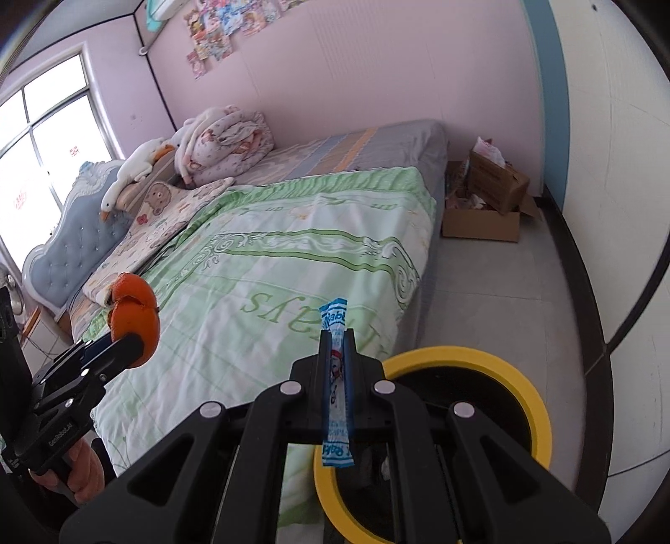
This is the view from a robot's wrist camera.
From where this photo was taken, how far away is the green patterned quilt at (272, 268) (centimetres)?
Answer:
52.7 centimetres
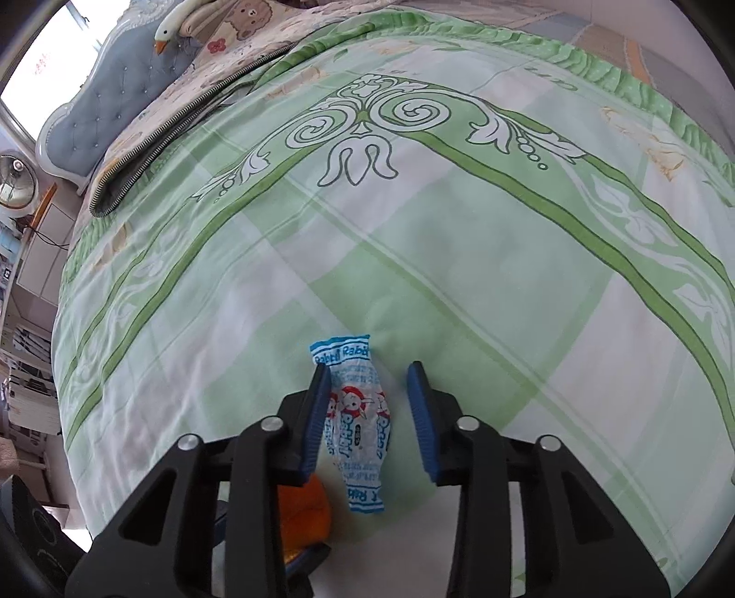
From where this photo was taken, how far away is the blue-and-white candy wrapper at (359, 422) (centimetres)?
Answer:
10.6 centimetres
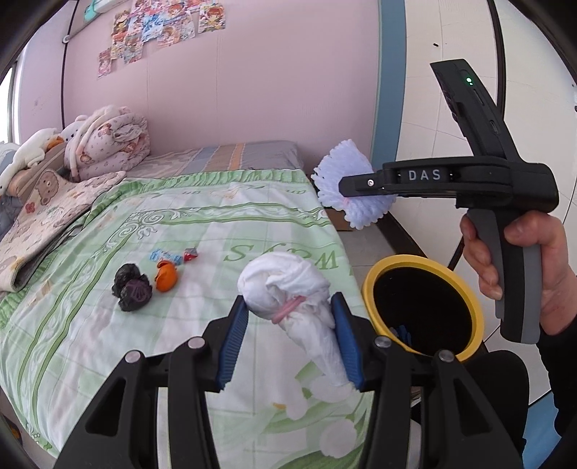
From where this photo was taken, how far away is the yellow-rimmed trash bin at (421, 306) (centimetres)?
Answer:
47.0 centimetres
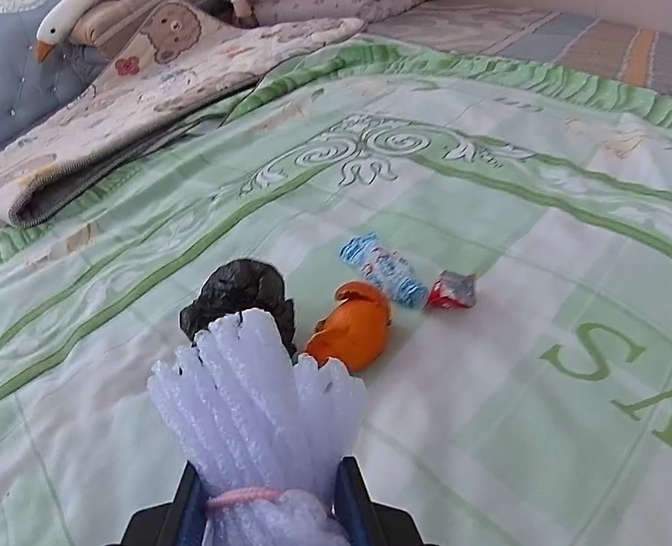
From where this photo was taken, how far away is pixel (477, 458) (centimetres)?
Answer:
20.5 centimetres
